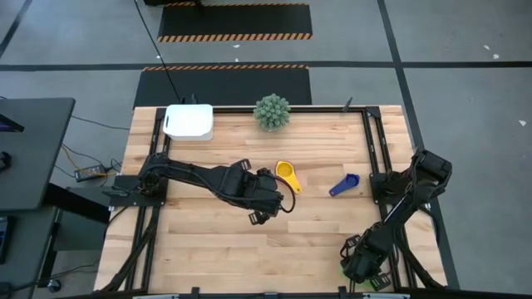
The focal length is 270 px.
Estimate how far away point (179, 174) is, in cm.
60.3
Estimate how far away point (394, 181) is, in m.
0.882
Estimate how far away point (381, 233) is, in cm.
70.9
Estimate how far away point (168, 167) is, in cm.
61.6
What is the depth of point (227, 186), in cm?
56.1
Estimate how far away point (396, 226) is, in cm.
68.8
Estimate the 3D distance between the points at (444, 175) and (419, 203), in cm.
9.8
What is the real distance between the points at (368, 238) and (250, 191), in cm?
37.0
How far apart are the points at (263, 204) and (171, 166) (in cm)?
23.2
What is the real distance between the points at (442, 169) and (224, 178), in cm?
53.0
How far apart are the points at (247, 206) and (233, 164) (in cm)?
18.7
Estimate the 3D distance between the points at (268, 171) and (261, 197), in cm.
12.5
